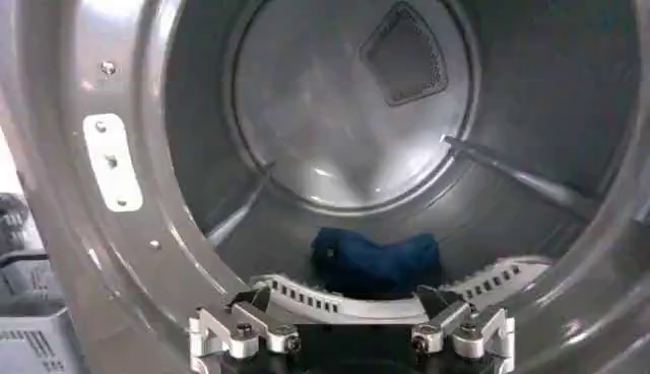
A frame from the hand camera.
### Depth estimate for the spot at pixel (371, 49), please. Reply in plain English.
That's 26.4 centimeters.

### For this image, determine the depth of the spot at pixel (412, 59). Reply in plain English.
Around 26.1 centimeters.

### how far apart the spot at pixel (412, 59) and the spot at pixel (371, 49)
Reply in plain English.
roughly 3.4 centimeters

